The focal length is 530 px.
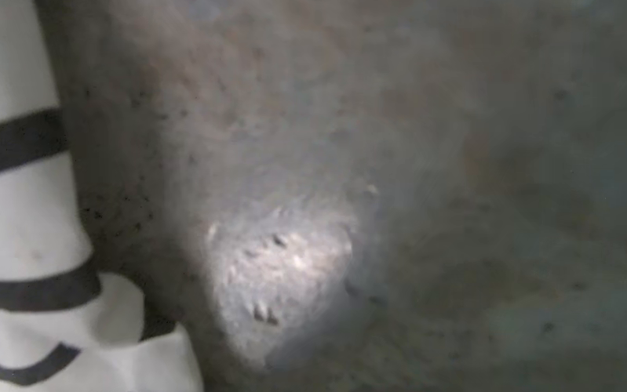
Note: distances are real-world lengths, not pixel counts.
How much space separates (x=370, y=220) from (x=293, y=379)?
0.029 metres

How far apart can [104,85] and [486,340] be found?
57 millimetres

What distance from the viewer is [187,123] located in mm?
69

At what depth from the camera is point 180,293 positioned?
0.082 metres

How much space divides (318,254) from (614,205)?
0.030 meters

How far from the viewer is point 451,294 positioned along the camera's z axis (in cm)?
6.8

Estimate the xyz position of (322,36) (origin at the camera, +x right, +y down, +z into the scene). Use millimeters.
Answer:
(0, -16, 60)

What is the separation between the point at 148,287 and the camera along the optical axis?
0.084m

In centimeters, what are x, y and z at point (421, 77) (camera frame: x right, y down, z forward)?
(1.0, -1.1, 5.9)

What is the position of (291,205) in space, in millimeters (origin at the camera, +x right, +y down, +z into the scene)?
(-3, 1, 70)

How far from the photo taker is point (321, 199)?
6.8 cm

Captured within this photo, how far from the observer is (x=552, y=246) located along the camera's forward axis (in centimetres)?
6.2

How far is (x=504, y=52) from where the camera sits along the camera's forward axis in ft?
0.186

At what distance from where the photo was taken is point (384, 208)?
0.066m

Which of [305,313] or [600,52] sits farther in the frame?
[305,313]

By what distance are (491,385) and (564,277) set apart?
0.016m

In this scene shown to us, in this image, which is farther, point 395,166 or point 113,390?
point 113,390

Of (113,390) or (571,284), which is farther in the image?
(113,390)

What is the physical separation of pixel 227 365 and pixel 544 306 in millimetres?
45

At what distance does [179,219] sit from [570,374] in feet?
0.165

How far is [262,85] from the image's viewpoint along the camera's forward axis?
6.4 cm
